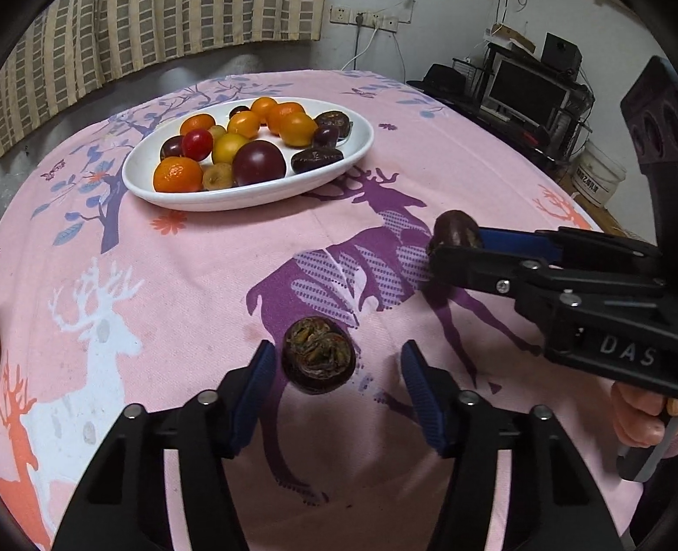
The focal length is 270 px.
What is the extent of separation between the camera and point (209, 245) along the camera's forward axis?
0.17 m

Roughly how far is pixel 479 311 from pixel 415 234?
73 millimetres

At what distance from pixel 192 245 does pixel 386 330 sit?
139 mm

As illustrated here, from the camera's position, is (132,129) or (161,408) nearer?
(161,408)

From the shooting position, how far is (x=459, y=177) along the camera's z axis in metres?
0.26

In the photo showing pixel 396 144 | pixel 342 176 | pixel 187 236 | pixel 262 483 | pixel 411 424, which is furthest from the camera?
pixel 396 144

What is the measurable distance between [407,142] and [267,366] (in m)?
0.30

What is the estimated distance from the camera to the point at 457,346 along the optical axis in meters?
0.14

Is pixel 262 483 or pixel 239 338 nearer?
pixel 262 483

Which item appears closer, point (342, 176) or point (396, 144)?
point (342, 176)

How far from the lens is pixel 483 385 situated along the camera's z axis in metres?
0.12

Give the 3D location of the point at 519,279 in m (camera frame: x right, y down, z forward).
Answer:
(0.064, 0.001, 0.079)

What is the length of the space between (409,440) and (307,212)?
0.16 metres

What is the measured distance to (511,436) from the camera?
0.06 meters

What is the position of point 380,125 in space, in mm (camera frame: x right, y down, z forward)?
(58, -208, 327)

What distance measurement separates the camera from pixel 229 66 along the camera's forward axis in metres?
0.72

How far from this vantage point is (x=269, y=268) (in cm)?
16.0

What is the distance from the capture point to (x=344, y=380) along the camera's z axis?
0.378ft

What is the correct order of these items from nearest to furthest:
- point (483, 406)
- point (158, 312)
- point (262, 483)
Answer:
point (483, 406), point (262, 483), point (158, 312)

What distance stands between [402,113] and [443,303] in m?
0.36

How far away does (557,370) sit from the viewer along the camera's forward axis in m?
0.13

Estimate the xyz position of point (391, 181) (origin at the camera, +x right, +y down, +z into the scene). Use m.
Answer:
(0.049, -0.087, 0.234)

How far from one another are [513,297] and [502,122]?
1.13 metres
